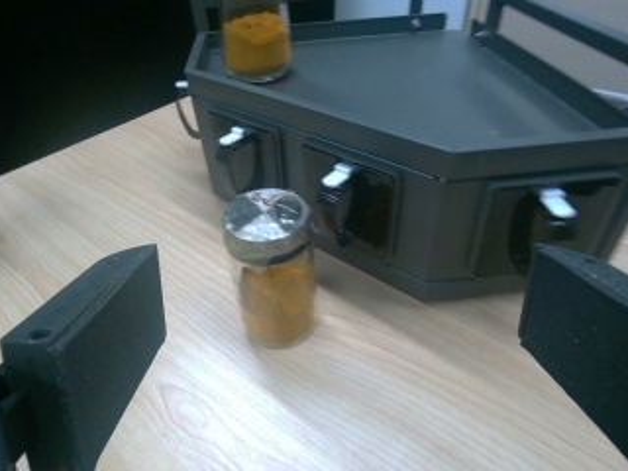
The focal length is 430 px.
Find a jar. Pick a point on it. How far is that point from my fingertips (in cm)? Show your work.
Where the fingertips would meet: pixel (339, 260), depth ≈ 11.2 cm
Jar: pixel (267, 214), depth ≈ 31.4 cm
Forward = object depth − fingertip depth = 31.4 − 11.2 = 20.2 cm
Right of the fingertips ≈ -3.6 cm
Down from the fingertips ≈ -2.2 cm
Distance = √(forward² + right² + down²) = √(20.2² + (-3.6)² + (-2.2)²) = 20.6 cm
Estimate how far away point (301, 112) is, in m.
0.353
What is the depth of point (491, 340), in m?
0.358
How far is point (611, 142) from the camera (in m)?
0.281
